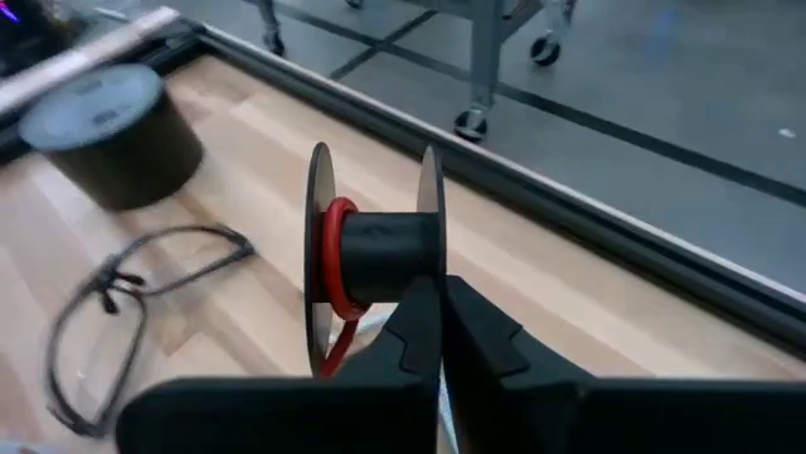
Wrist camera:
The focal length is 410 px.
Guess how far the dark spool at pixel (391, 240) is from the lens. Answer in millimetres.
Approx. 112 millimeters
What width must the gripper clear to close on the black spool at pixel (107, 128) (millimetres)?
Approx. 97 millimeters
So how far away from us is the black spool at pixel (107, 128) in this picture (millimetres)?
Approx. 301 millimeters
